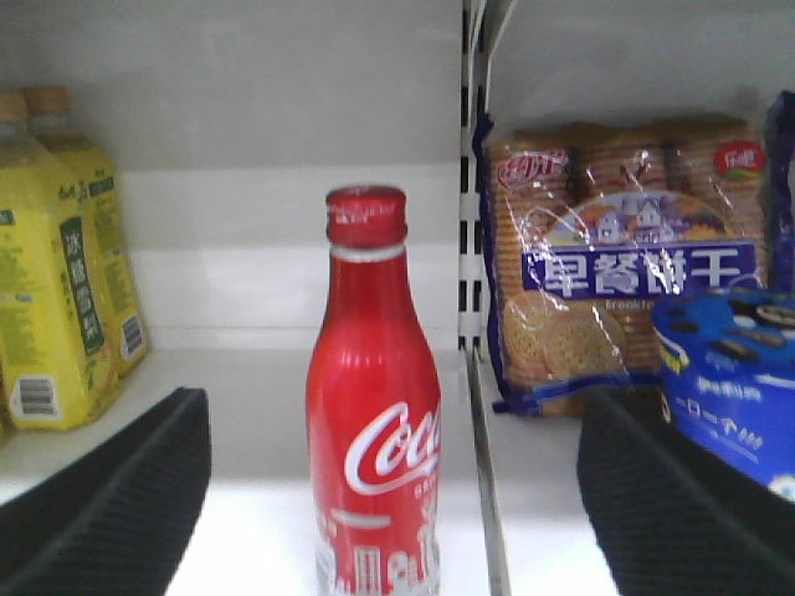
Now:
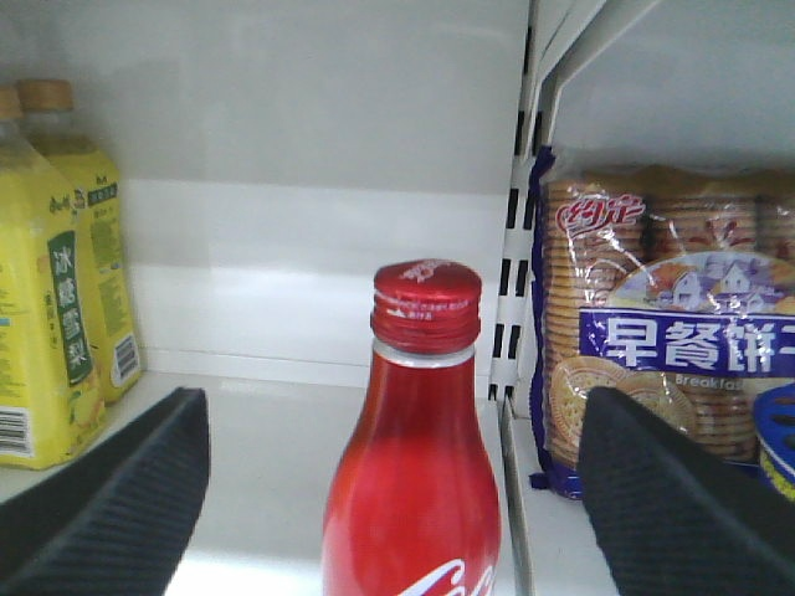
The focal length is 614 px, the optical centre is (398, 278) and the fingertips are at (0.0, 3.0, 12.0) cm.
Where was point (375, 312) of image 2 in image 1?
[329, 225]
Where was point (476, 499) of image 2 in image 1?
[414, 361]
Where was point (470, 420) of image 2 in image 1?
[405, 301]
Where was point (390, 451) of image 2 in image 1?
[347, 329]
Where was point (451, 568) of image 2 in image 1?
[398, 413]
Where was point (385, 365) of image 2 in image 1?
[339, 263]
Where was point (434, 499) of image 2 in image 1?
[381, 361]
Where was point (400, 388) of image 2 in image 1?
[351, 279]
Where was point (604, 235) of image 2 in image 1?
[537, 185]
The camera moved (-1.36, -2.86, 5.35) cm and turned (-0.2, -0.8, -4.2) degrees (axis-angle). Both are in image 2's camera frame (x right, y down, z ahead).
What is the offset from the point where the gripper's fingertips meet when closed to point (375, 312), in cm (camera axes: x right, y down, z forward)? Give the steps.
In image 1: (329, 225)
Lens distortion: small
With the camera's turn undone = (329, 225) rotated by (0.2, 0.8, 4.2) degrees = (342, 218)
Shift in y = 218 - 312 = -94 px
Pixels from centre = 218 - 278 = -60 px
Depth = (focal length * move down - pixels from centre * move ahead) / shift = (614 * (-2.86) - (-60) * 5.35) / (-94) = (-1756.04 - (-321)) / (-94) = -1435.04 / (-94) = 15.3 cm
Right of the camera = (x - centre x) * depth / focal length = (375 - 398) * 15.3 / 614 = -0.6 cm
Down from the camera = (y - centre y) * depth / focal length = (312 - 278) * 15.3 / 614 = 0.8 cm
From the fingertips = (right, down, depth) - fingertips = (-0.6, 0.8, 15.3) - (0.0, 3.0, 12.0) = (-0.6, -2.2, 3.3) cm
Between the fingers? no
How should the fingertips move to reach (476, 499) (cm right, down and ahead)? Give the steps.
In image 1: (414, 361)
Lens distortion: small
With the camera's turn undone = (414, 361) rotated by (0.2, 0.8, 4.2) degrees = (417, 360)
Shift in y = 360 - 499 = -139 px
Pixels from centre = 360 - 278 = 82 px
Depth = (focal length * move down - pixels from centre * move ahead) / shift = (614 * (-2.86) - 82 * 5.35) / (-139) = (-1756.04 - 438.7) / (-139) = -2194.74 / (-139) = 15.8 cm
Right of the camera = (x - centre x) * depth / focal length = (476 - 398) * 15.8 / 614 = 2.0 cm
Down from the camera = (y - centre y) * depth / focal length = (499 - 278) * 15.8 / 614 = 5.7 cm
From the fingertips = (right, down, depth) - fingertips = (2.0, 5.7, 15.8) - (0.0, 3.0, 12.0) = (2.0, 2.7, 3.8) cm
Between the fingers? no
